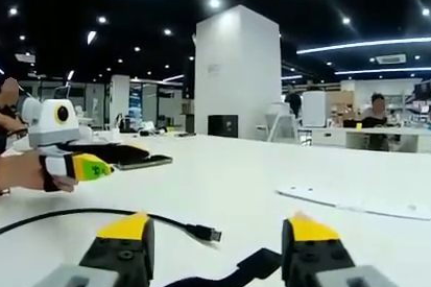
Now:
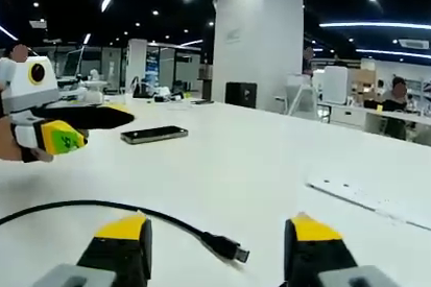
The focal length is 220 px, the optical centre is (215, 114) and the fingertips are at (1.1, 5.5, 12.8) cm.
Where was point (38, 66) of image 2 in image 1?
[62, 108]
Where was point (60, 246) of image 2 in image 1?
[62, 248]
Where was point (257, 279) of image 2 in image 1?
[230, 254]
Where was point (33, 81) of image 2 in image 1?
[59, 121]
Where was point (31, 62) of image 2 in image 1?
[56, 104]
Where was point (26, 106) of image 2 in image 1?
[52, 142]
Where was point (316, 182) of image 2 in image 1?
[284, 189]
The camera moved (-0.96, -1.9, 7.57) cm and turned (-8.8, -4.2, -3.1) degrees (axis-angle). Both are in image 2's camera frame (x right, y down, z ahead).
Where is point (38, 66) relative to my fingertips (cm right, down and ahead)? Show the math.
Match in image 1: (62, 108)
Lens distortion: too large to triangulate
Estimated depth ≈ 20.1 cm
Right of the camera ≈ -21.9 cm
Down from the camera ≈ -5.9 cm
From the fingertips = (right, down, depth) - fingertips = (-21.9, -5.9, 20.1) - (1.1, 5.5, 12.8) = (-23.0, -11.4, 7.3) cm
Between the fingers? no
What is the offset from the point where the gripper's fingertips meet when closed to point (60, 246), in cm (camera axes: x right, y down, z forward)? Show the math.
Match in image 1: (62, 248)
Lens distortion: too large to triangulate
Estimated depth ≈ 14.2 cm
Right of the camera ≈ -14.9 cm
Down from the camera ≈ 12.8 cm
From the fingertips = (right, down, depth) - fingertips = (-14.9, 12.8, 14.2) - (1.1, 5.5, 12.8) = (-16.0, 7.3, 1.4) cm
Between the fingers? no
